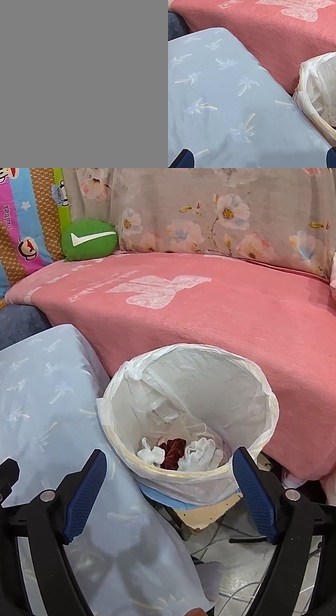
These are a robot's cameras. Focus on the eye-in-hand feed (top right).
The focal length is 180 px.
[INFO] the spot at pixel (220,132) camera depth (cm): 24.5
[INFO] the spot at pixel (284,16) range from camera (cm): 44.6
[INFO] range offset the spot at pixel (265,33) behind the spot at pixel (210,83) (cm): 15.2
